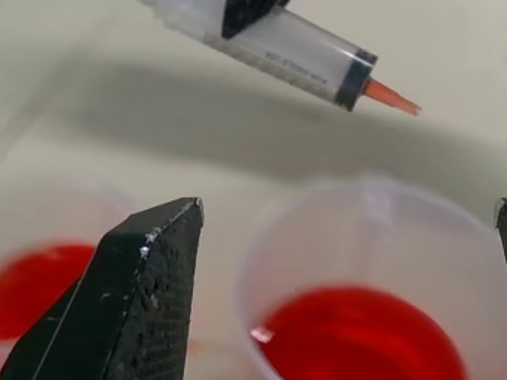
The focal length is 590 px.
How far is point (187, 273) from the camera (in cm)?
9.3
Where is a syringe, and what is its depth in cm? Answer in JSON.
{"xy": [283, 45], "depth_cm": 32.2}
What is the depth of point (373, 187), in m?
0.212
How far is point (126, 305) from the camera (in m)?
0.065
